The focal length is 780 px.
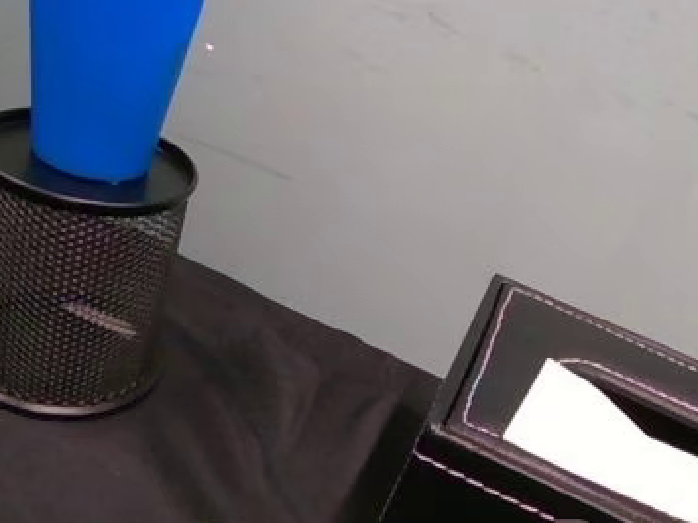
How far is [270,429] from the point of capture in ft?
1.104

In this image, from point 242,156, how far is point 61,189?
0.478 m

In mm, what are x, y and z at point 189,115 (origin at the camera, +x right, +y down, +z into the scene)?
(-151, -138, 738)

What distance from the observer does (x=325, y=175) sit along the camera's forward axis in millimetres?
720

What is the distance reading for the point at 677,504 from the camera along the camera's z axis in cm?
22.1

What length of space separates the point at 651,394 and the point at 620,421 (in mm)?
34

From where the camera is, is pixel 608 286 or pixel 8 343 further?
pixel 608 286

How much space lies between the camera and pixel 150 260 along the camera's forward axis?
0.292 meters

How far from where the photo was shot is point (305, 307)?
0.778m

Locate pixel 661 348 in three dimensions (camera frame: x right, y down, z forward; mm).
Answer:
(128, 36, 318)

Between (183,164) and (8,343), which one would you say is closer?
(8,343)

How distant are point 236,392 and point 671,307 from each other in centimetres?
46.0

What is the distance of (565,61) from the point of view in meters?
0.626

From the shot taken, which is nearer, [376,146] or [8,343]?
[8,343]

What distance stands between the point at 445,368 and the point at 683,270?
0.771ft

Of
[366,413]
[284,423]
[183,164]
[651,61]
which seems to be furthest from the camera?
[651,61]

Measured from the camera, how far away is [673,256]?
0.655 meters

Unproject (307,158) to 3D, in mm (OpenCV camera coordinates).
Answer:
(-38, -95, 719)

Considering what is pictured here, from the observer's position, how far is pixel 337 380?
387 millimetres

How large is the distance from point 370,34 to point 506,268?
9.31 inches

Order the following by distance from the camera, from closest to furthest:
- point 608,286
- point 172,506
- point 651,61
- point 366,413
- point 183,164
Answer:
1. point 172,506
2. point 183,164
3. point 366,413
4. point 651,61
5. point 608,286

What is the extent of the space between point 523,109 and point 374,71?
5.14 inches

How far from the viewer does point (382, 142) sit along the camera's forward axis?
2.272ft
